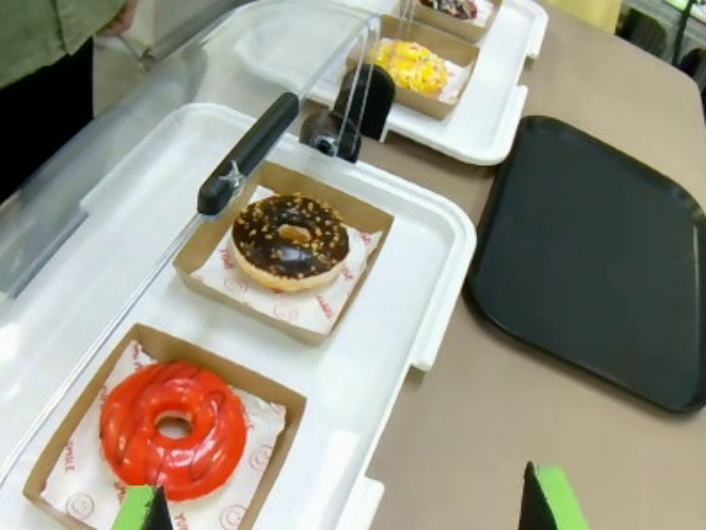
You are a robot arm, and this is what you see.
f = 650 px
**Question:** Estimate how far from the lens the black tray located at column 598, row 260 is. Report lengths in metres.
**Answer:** In this image, the depth of the black tray located at column 598, row 260 is roughly 0.620 metres.

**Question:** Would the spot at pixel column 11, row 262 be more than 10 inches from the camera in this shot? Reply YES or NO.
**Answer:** YES.

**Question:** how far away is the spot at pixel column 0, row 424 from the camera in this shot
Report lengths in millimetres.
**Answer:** The spot at pixel column 0, row 424 lies at roughly 377 millimetres from the camera.

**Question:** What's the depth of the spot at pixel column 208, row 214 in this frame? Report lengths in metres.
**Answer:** The spot at pixel column 208, row 214 is at a depth of 0.285 metres.

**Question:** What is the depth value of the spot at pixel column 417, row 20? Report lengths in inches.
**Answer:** The spot at pixel column 417, row 20 lies at roughly 32.7 inches from the camera.

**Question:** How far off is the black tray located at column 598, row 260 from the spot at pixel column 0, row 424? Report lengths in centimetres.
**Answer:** As the crow flies, the spot at pixel column 0, row 424 to the black tray located at column 598, row 260 is 55.2 centimetres.

